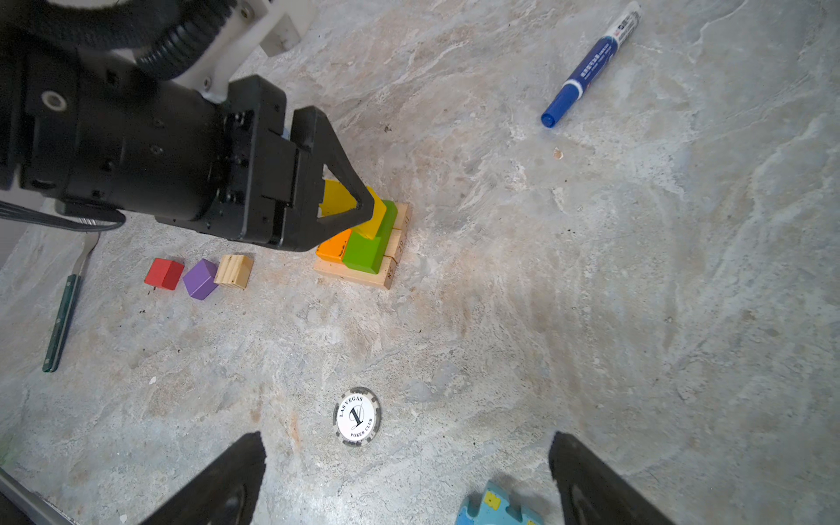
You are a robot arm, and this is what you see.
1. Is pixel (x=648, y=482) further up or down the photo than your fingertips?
In the photo, pixel (x=648, y=482) appears further down.
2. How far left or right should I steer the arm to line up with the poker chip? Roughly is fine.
Maybe 35 millimeters to the left.
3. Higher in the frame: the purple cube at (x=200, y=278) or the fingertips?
In the frame, the purple cube at (x=200, y=278) appears higher than the fingertips.
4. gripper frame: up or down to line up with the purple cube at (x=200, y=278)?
For pointing at the purple cube at (x=200, y=278), the required vertical shift in the gripper's own frame is down.
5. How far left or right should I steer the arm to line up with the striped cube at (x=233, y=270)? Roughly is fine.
Maybe 172 millimeters to the left.
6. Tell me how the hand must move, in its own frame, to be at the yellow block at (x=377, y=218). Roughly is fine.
Shift 18 millimeters to the left, 25 millimeters up and 167 millimeters forward.
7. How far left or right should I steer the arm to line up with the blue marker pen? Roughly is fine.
Maybe 167 millimeters to the right.
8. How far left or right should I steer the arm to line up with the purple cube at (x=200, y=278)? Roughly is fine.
Maybe 212 millimeters to the left.
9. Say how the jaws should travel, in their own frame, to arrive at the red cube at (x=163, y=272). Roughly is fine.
In the gripper's own frame, the offset from the fingertips to the red cube at (x=163, y=272) is 267 millimeters to the left, 52 millimeters down and 243 millimeters forward.
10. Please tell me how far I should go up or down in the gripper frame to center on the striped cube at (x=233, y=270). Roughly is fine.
It's 38 millimeters down.
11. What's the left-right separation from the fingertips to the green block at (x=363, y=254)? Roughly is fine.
Roughly 31 millimeters to the left.
